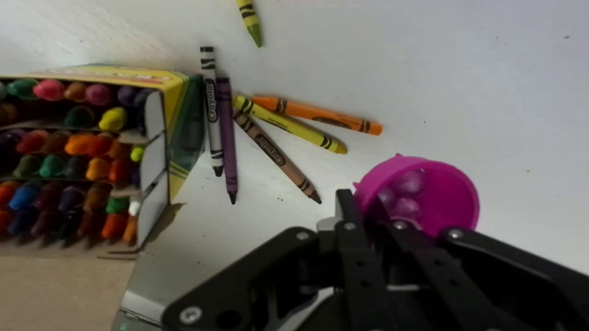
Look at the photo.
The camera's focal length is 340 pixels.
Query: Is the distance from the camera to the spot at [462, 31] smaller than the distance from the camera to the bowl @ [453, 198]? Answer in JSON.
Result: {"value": false}
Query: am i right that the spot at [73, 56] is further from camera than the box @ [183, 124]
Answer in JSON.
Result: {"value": true}
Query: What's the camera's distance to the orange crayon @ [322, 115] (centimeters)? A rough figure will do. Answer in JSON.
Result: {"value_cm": 23}
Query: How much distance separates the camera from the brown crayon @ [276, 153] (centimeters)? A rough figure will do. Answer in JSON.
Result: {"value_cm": 24}
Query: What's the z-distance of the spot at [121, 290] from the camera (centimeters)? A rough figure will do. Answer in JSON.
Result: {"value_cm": 12}
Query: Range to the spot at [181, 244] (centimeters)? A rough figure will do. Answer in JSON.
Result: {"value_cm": 27}
